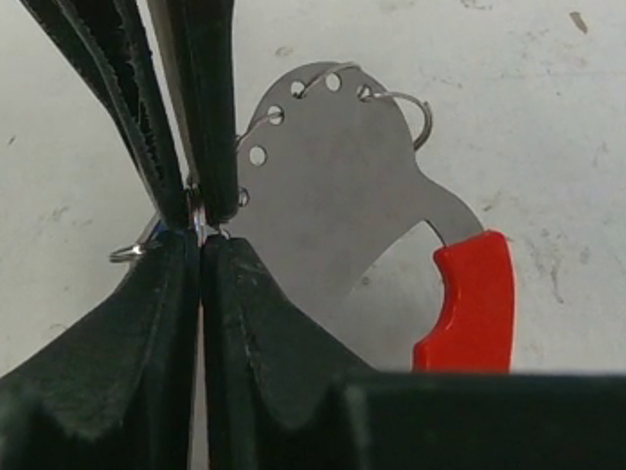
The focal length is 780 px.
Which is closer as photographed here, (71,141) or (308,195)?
(308,195)

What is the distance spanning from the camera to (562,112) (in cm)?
26.7

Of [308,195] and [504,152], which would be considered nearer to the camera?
[308,195]

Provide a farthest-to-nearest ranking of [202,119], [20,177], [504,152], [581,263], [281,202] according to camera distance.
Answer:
[20,177] → [504,152] → [581,263] → [281,202] → [202,119]

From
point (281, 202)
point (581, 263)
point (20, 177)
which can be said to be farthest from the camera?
point (20, 177)

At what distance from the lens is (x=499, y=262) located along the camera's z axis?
19.4 cm

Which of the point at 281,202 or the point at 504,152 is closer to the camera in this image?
the point at 281,202

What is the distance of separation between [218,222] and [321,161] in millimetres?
33

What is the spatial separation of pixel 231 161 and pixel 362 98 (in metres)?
0.05

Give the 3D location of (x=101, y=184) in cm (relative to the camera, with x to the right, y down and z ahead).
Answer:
(-7.9, -1.9, 28.4)

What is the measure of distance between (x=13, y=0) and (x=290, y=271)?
27.6cm

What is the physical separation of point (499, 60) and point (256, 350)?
0.732 feet

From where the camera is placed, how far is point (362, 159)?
178 mm

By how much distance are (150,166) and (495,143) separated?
0.508 ft

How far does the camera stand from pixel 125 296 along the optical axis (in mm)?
108

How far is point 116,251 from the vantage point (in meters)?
0.26

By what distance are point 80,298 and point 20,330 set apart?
0.072ft

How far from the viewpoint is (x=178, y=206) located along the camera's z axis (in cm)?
14.5

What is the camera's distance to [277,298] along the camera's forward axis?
0.357ft

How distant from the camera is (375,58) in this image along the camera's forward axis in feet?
0.98

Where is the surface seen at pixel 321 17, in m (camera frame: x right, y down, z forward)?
(0.003, -0.090, 0.318)

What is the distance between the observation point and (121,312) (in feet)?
0.33

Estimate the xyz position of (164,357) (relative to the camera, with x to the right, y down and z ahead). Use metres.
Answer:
(-0.017, 0.014, 0.091)
